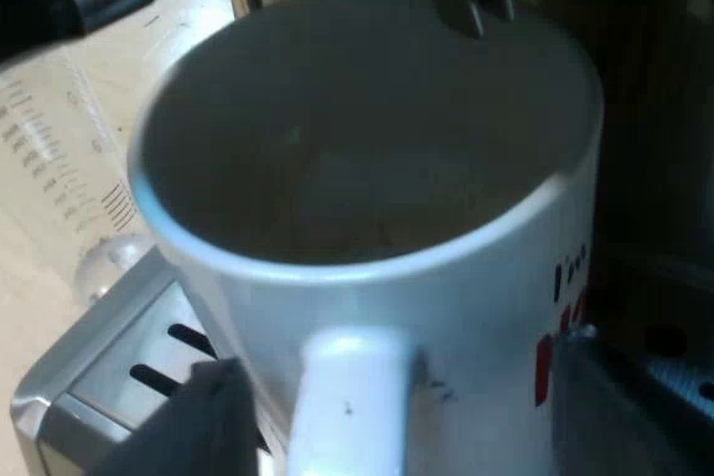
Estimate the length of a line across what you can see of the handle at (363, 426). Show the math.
Actual span ≈ 1.6 cm
Endpoints: (293, 423), (406, 429)
Span in the image = √((406 − 293)² + (429 − 423)²) = 113 px
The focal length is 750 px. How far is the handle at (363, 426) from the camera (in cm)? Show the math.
Distance = focal length × actual span ÷ span in the image = 750 × 1.6 ÷ 113 = 10.6 cm
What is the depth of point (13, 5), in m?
0.096
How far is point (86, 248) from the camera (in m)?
0.294
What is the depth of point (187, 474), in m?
0.097
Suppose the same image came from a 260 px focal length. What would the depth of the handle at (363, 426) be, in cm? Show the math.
Distance = focal length × actual span ÷ span in the image = 260 × 1.6 ÷ 113 = 3.7 cm
